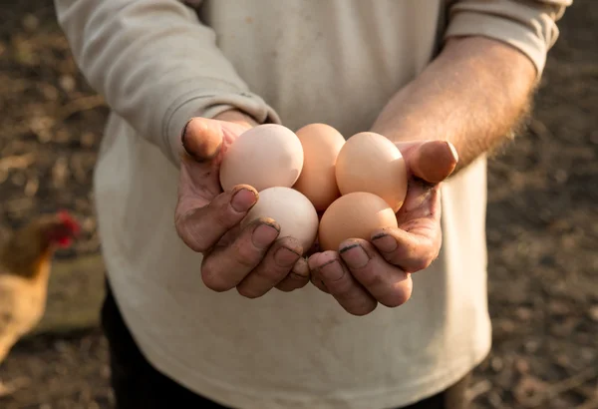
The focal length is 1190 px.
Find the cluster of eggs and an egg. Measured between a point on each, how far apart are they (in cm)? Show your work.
Cluster of eggs: at (318, 182), depth ~ 76.6 cm
Egg: at (319, 164), depth ~ 75.9 cm
Difference in the image plane ~ 1.1 cm
Depth difference = 76.6 - 75.9 = 0.7 cm
Total distance = sqrt(difference in the image plane**2 + depth difference**2) = sqrt(1.1**2 + 0.7**2) = 1.3 cm
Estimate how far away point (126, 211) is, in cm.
84.5
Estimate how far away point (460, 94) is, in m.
0.77
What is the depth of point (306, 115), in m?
0.79
